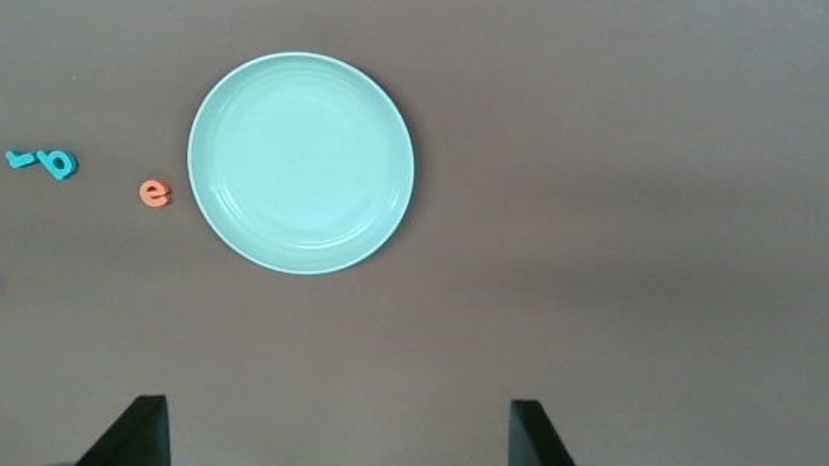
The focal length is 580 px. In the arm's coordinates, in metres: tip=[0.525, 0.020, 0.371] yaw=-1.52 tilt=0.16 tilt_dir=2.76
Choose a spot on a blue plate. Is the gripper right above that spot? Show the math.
Blue plate: pixel (300, 147)
Spot straight below the gripper: (393, 164)
Offset right in the image ~ -0.083 m
Offset up in the image ~ 0.014 m
Image right, in the arm's axes = (cos(yaw), sin(yaw)) = (cos(-1.52), sin(-1.52)) = (0.051, -0.999)
Image up, in the arm's axes = (-sin(yaw), cos(yaw)) = (0.999, 0.051)
Move = offset right * image right + offset up * image up = -0.083 * (0.051, -0.999) + 0.014 * (0.999, 0.051) = (0.010, 0.084) m
Goal = tip + move = (0.525, 0.020) + (0.010, 0.084) = (0.535, 0.104) m
Length of the move = sqrt(0.010**2 + 0.084**2) = 0.085 m
Lined up (within 0.02 m)? 0.085 >= 0.02, so no
